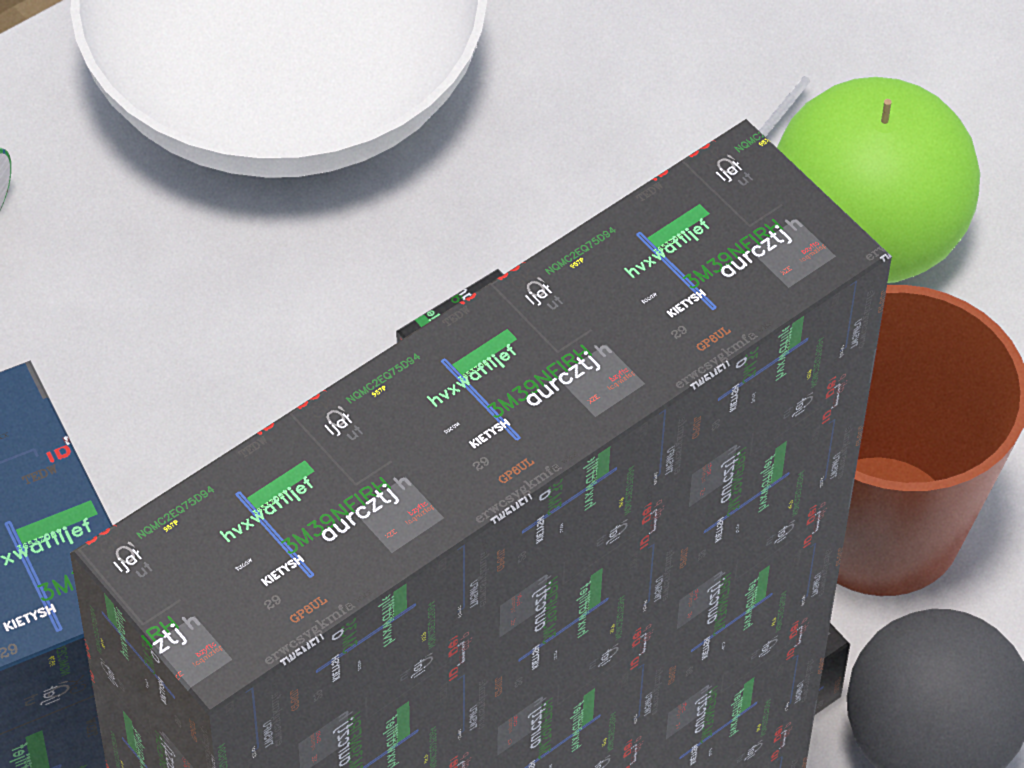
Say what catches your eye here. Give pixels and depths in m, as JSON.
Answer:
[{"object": "cup", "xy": [928, 434], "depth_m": 1.168}]

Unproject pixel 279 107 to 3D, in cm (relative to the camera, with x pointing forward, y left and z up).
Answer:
(126.3, 8.2, 9.7)

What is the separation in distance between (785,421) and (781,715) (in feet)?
0.545

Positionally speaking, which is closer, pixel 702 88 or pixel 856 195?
pixel 856 195

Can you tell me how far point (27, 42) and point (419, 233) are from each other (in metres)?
0.164

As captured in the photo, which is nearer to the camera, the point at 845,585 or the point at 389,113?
the point at 845,585

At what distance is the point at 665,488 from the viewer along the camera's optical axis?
0.862 metres

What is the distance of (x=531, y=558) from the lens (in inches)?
33.03

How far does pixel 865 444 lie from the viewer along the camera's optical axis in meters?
1.178

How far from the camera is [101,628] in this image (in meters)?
0.821

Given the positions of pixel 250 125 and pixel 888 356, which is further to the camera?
pixel 250 125

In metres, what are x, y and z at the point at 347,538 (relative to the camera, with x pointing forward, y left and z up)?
(0.809, 0.037, -0.035)

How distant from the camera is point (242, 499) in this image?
0.815 meters

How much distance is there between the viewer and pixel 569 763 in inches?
37.11

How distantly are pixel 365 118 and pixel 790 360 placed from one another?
427mm

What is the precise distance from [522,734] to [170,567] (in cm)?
13.8

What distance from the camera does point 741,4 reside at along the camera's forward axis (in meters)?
1.297

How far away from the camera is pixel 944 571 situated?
1.161m
